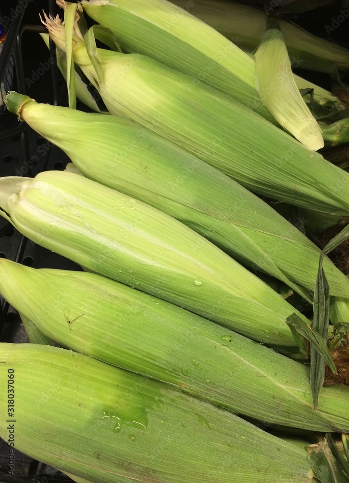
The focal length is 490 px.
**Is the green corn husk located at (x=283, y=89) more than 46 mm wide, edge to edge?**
no

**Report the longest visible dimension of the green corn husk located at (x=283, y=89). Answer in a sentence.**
That's around 100 mm.

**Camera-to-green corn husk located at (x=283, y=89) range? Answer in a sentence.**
It's about 360 mm away.

